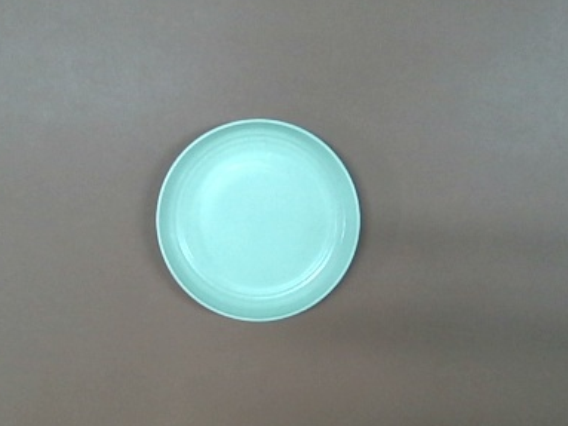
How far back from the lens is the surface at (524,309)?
61.6 cm.
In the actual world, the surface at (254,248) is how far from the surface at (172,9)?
24.3 cm.
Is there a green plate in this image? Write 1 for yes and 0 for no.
1
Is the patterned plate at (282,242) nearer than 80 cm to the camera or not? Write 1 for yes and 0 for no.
There isn't a patterned plate in this view.
